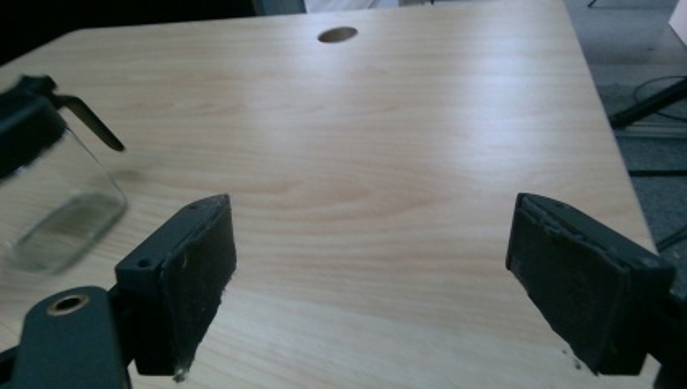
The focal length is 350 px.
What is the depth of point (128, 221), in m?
0.243
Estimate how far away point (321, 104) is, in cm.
31.4
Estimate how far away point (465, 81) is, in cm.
30.4
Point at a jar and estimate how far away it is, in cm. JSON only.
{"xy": [64, 201], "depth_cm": 27.1}
